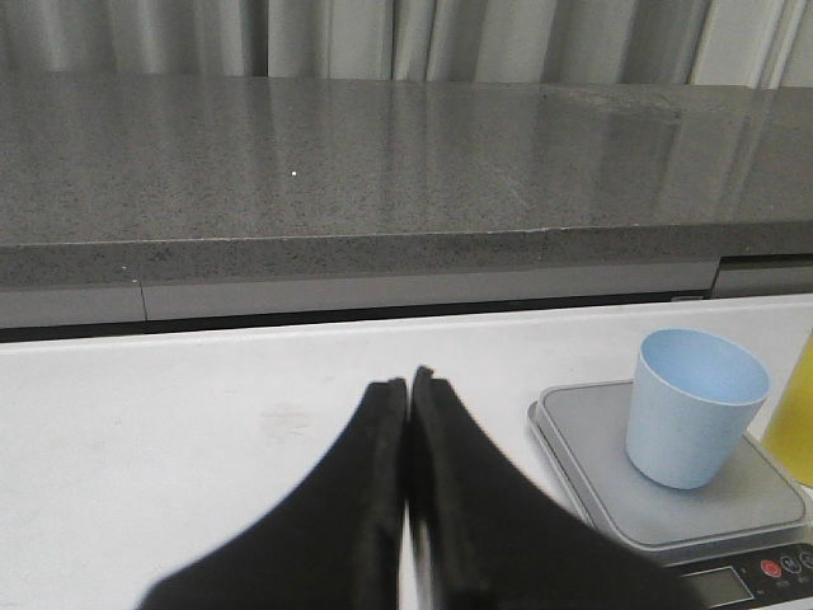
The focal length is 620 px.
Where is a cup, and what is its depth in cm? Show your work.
Position in the image: (681, 365)
Opposite edges: (680, 488), (711, 334)
Size in pixels = √((711 − 680)² + (488 − 334)²) = 157 px
Real size ≈ 10.0 cm
Depth = focal length × real size / size in pixels = 620 × 10.0 / 157 = 39.5 cm
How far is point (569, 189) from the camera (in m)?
0.693
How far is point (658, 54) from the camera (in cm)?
121.9
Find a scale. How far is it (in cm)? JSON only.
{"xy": [732, 534], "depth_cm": 37.4}
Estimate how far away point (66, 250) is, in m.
0.518
